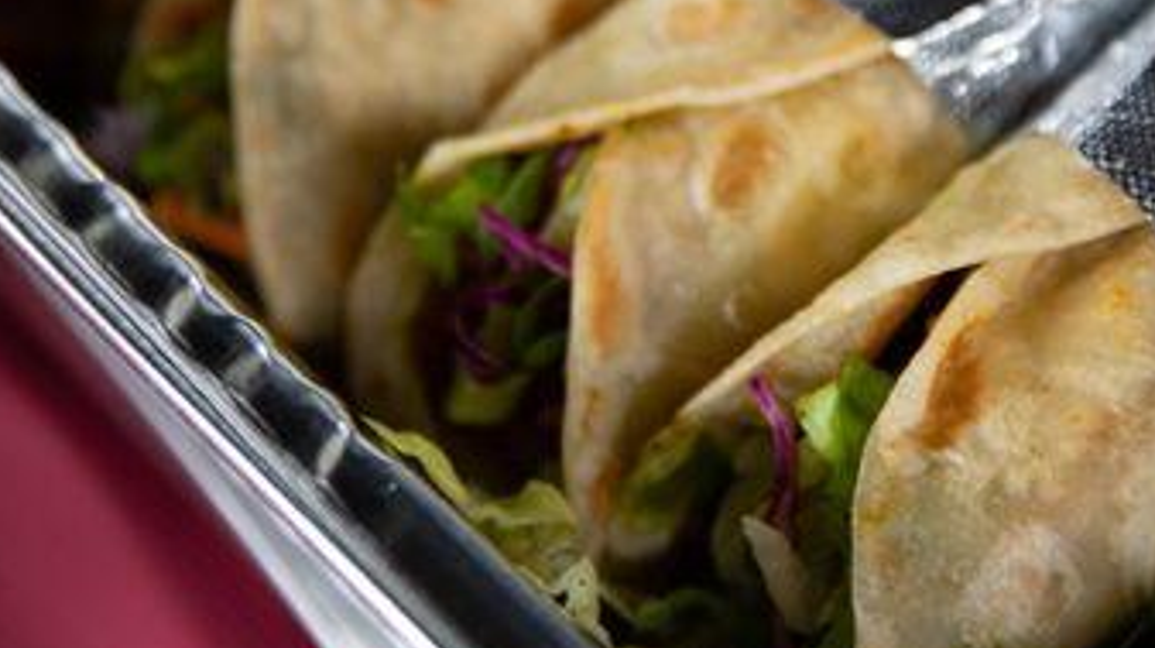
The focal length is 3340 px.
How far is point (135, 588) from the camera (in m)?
0.367
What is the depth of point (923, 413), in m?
0.328
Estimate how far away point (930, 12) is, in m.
0.365
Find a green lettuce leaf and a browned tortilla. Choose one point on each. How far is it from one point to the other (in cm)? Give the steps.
Green lettuce leaf: at (515, 529), depth ~ 34.5 cm
Browned tortilla: at (687, 193), depth ~ 35.9 cm
Offset across the image ~ 3.9 cm
Depth offset = 35.9 - 34.5 = 1.4 cm
Straight-line distance = sqrt(offset across the image**2 + depth offset**2) = sqrt(3.9**2 + 1.4**2) = 4.1 cm
